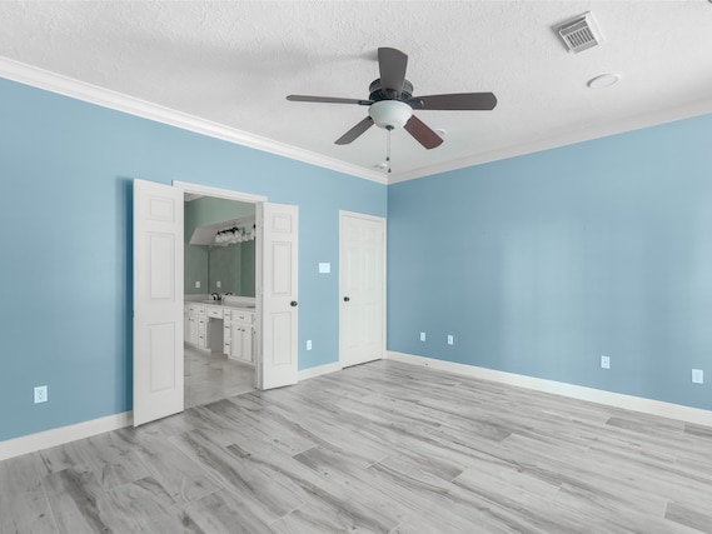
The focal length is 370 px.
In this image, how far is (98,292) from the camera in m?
3.23

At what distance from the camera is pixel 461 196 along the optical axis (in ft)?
16.3

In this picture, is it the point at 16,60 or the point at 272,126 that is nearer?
the point at 16,60

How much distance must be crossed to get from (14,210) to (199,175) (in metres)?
1.48

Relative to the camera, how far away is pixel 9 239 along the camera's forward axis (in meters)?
2.85

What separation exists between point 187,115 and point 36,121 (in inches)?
45.7

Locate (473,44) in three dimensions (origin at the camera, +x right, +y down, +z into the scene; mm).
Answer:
(804, -1515, 2449)

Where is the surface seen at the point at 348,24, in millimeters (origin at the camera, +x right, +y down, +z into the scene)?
(-42, -1519, 2287)

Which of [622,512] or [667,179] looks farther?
[667,179]

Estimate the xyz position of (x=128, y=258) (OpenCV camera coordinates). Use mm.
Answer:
(-2054, -80, 3402)

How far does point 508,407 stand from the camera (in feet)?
12.1

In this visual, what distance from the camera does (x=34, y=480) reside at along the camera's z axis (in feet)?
8.25

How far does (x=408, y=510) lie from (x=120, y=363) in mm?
2750

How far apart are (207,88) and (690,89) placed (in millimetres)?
4096

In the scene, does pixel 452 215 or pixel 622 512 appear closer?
pixel 622 512

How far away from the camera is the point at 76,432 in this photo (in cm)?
310

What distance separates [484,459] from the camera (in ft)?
8.71

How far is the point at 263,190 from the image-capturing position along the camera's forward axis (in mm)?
4409

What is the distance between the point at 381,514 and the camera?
2.09 meters

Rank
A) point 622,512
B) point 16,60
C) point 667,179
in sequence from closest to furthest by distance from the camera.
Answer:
point 622,512 → point 16,60 → point 667,179

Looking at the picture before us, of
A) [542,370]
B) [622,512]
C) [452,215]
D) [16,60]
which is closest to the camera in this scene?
[622,512]

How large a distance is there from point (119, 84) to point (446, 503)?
3.95 metres

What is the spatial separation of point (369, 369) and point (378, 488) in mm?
2886
